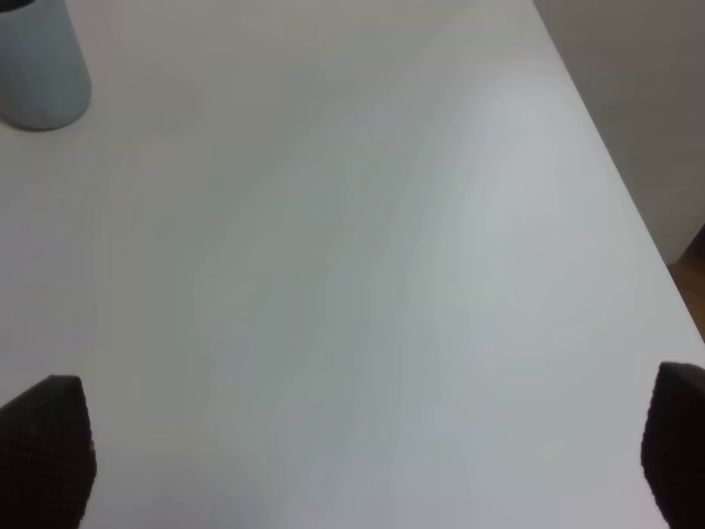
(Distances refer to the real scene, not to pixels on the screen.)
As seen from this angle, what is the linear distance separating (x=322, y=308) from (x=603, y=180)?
20.7 cm

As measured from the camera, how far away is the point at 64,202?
0.392 meters

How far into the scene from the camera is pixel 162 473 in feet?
0.963

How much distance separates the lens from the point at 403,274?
14.62 inches

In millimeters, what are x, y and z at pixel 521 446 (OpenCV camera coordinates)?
(80, 83, 310)

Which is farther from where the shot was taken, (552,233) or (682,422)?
(552,233)

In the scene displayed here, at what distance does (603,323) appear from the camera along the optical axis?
1.169 ft

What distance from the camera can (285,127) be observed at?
0.445m

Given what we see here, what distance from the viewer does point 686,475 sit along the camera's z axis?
0.109 meters

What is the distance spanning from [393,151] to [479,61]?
0.412ft

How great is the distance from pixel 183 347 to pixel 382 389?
0.102 m

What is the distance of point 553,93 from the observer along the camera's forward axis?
48.4 centimetres

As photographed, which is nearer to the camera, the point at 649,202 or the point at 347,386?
the point at 347,386

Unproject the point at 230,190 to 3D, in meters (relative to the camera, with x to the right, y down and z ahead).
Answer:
(-0.073, -0.048, 0.405)

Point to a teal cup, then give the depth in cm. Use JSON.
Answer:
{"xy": [39, 66], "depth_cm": 39.3}

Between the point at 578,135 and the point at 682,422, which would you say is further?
the point at 578,135

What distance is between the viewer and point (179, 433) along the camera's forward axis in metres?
0.305

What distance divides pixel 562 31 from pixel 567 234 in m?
0.279
